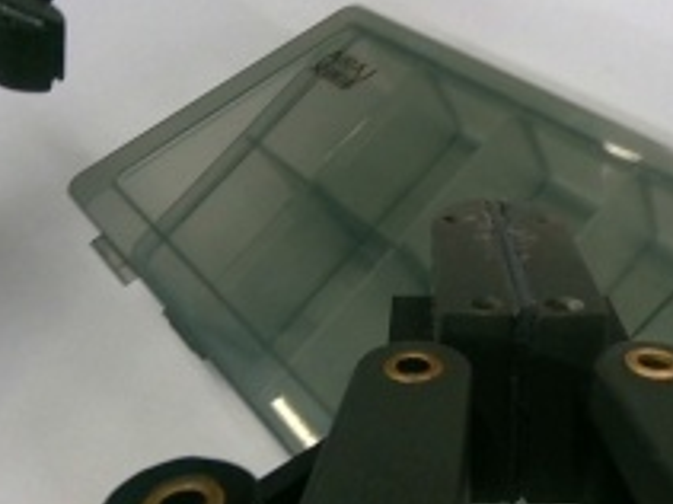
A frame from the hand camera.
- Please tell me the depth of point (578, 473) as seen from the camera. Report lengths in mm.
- Relative to the camera, point (578, 473) sits at a depth of 79 millimetres.
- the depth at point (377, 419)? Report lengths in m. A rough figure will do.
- Point (377, 419) is at a depth of 0.07 metres.
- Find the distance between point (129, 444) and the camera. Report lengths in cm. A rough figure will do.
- Along the camera's viewing axis, point (129, 444) is 29 centimetres out.
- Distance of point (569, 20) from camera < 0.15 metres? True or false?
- False.
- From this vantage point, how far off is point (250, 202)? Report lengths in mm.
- Along the camera's viewing axis, point (250, 202) is 282 millimetres out.
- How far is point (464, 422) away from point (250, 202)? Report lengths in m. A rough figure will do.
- The straight-line distance between point (464, 422) and point (250, 202) is 0.22 metres.
